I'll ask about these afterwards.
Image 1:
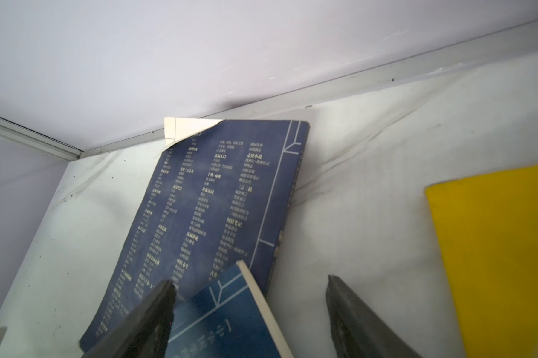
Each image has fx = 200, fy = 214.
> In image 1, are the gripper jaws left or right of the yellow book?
left
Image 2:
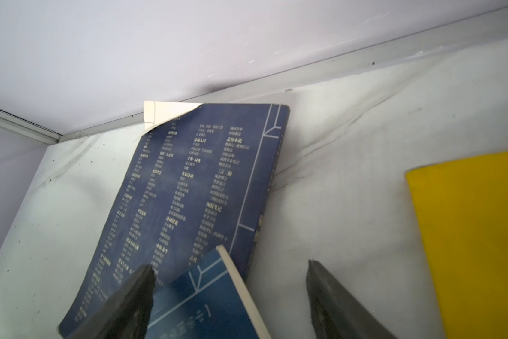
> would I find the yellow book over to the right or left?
right
